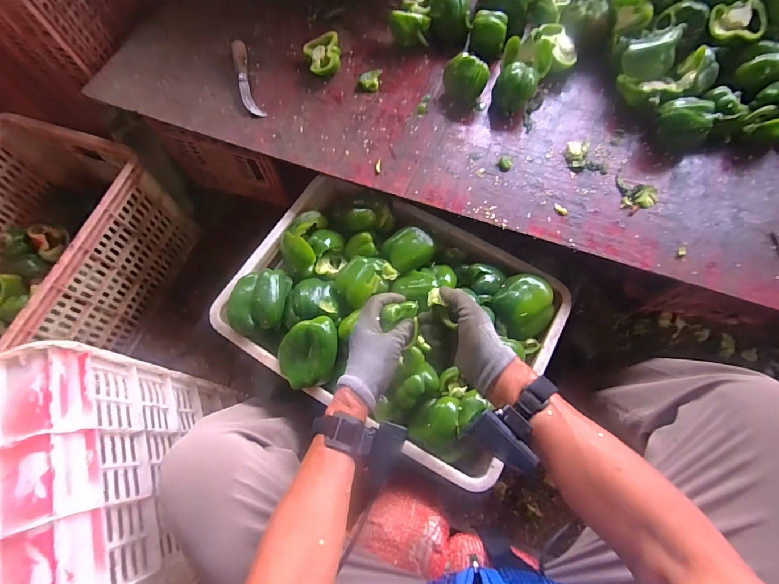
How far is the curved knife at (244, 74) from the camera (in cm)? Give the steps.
Edges: (234, 40), (257, 118)
Actual size across the line of sight ≈ 15.6 cm
Size in the image = √((257 − 234)² + (118 − 40)²) = 81 px
Focal length ≈ 390 px
Depth = focal length × actual size / size in the image = 390 × 15.6 / 81 = 75.1 cm
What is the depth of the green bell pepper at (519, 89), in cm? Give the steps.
Edges: (527, 64), (502, 114)
Actual size across the line of sight ≈ 9.7 cm
Size in the image = √((527 − 502)² + (114 − 64)²) = 56 px
Depth = focal length × actual size / size in the image = 390 × 9.7 / 56 = 67.6 cm
